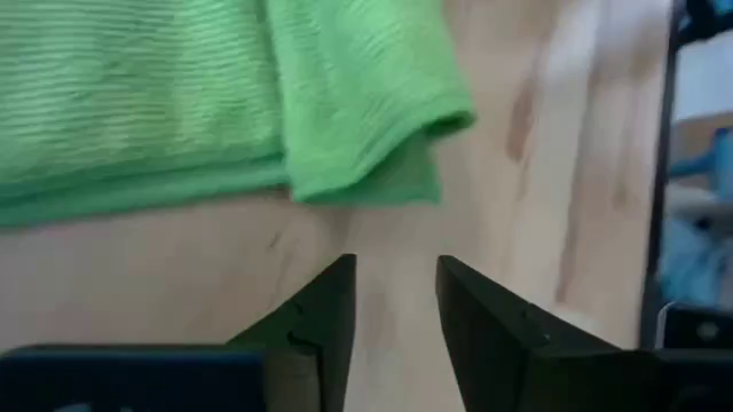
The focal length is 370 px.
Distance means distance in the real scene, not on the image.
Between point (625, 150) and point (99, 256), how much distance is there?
269 mm

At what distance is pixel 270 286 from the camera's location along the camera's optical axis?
4.19 inches

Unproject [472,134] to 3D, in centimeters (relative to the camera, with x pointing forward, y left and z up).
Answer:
(15.5, -4.3, 3.2)

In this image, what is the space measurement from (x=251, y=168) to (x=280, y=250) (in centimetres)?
2.5

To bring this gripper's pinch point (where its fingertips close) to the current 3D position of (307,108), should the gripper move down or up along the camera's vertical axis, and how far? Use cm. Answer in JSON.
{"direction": "up", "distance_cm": 4.8}

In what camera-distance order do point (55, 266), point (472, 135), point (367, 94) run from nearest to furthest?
point (55, 266) < point (367, 94) < point (472, 135)

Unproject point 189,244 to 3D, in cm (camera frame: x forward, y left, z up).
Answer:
(9.6, 4.7, -0.9)

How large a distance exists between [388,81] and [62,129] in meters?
0.079

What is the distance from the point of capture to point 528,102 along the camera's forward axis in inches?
7.00

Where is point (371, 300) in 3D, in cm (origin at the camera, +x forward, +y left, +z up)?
(12.4, -0.1, -3.0)

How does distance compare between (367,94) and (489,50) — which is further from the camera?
(489,50)

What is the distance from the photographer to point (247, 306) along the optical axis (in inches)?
4.05

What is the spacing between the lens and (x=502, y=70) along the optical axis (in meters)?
0.168

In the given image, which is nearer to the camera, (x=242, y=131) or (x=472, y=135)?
(x=242, y=131)

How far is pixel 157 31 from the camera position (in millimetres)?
94

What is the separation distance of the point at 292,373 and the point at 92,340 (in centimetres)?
7.2

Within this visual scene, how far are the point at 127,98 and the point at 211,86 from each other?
0.80 inches

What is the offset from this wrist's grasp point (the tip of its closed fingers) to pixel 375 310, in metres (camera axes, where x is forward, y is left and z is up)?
(0.015, 0.008, -0.015)

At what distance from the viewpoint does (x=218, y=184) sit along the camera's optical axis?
0.326ft

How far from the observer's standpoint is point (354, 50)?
4.23 inches

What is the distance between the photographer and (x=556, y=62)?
192 mm

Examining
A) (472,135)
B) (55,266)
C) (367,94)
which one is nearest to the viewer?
(55,266)

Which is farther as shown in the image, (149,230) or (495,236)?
(495,236)

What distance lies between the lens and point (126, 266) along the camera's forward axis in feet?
0.291

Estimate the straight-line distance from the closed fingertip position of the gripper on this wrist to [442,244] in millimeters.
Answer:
38

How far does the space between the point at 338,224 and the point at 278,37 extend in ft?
0.192

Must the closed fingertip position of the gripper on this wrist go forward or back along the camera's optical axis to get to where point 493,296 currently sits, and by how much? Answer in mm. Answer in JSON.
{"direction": "back", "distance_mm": 32}
